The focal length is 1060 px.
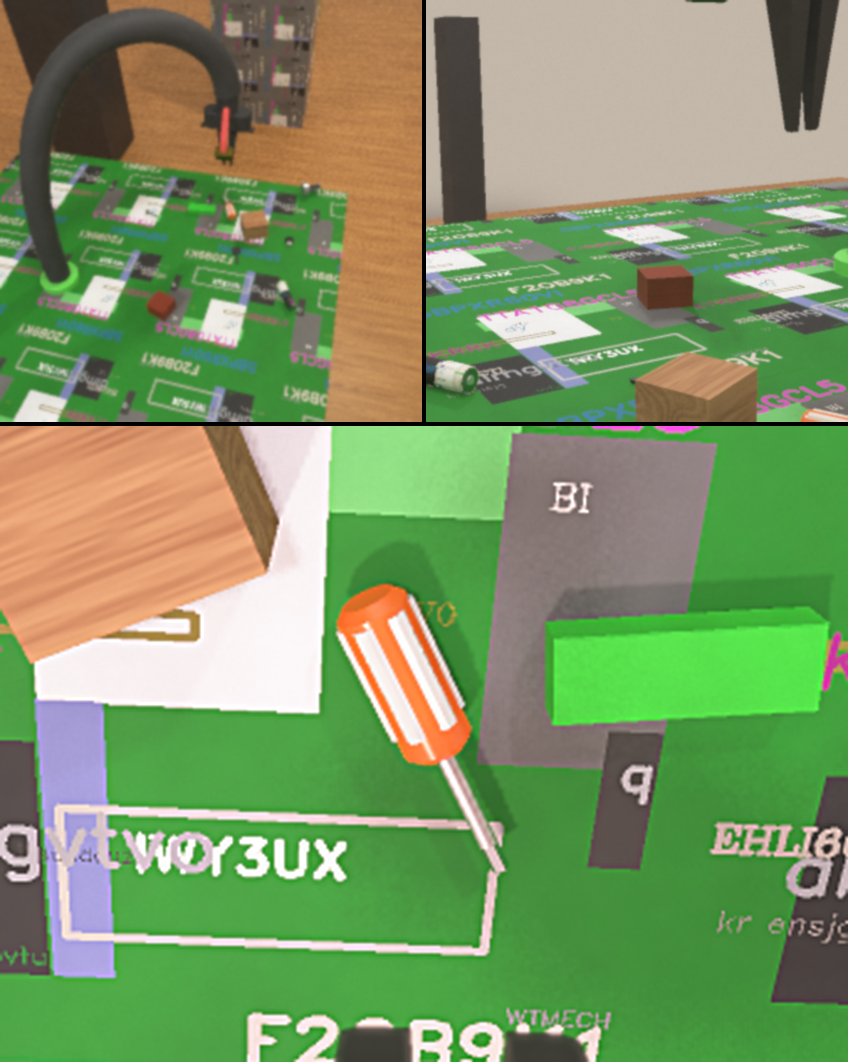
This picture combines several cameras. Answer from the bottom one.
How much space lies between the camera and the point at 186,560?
0.24 meters

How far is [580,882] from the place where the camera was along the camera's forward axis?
0.35 metres

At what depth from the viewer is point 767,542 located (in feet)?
0.99

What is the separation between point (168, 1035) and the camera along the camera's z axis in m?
0.36

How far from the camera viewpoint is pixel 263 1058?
37.1 centimetres

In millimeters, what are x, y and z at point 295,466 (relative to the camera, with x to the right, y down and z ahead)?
(-35, -75, 282)

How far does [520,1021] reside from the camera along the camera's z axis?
371mm

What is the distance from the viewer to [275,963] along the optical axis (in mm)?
354

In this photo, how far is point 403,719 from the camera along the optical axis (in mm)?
293

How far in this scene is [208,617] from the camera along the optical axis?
300mm
